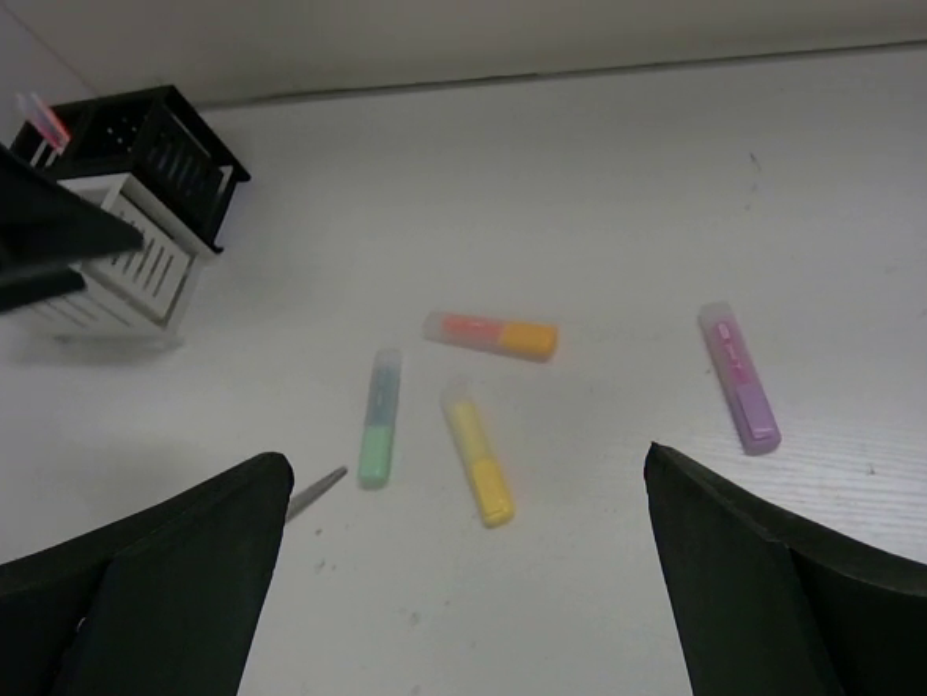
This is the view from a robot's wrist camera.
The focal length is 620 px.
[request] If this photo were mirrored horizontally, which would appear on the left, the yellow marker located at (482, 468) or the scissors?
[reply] the yellow marker
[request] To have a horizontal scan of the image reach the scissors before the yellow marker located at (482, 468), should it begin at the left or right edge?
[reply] left
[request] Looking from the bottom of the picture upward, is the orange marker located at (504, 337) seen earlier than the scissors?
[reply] no
